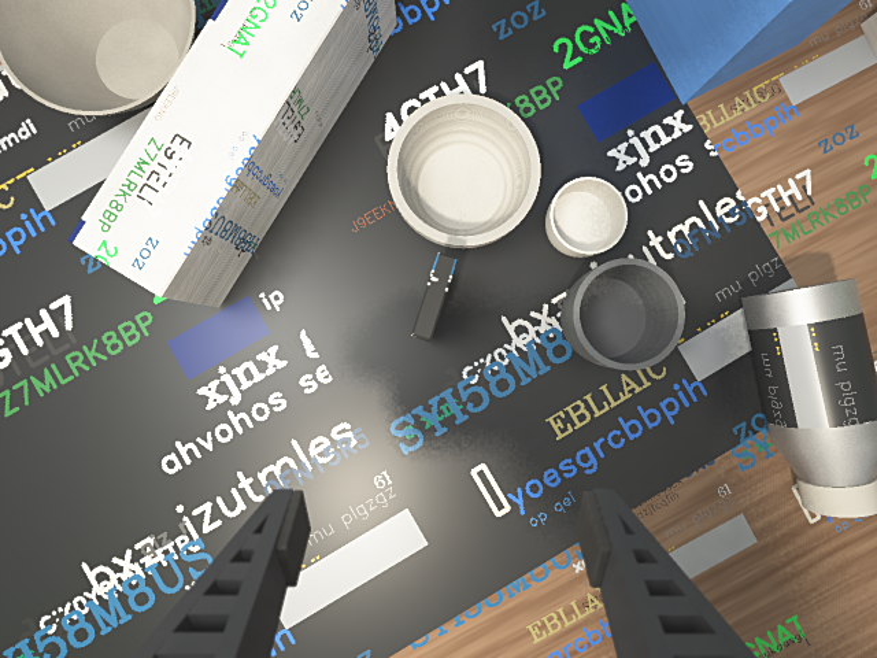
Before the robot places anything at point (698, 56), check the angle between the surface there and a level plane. 90°
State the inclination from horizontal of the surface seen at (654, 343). 87°
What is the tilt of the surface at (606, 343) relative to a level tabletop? 0°
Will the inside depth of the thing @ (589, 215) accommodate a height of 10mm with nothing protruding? Yes
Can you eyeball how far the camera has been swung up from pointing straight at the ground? 2°
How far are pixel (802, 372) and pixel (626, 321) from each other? 75mm
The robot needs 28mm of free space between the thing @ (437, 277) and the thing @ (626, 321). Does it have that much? Yes
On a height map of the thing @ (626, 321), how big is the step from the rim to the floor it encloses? 29mm
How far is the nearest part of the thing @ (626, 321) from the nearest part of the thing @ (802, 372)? 36mm
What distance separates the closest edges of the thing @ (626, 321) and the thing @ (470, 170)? 38mm
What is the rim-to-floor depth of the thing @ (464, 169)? 26mm
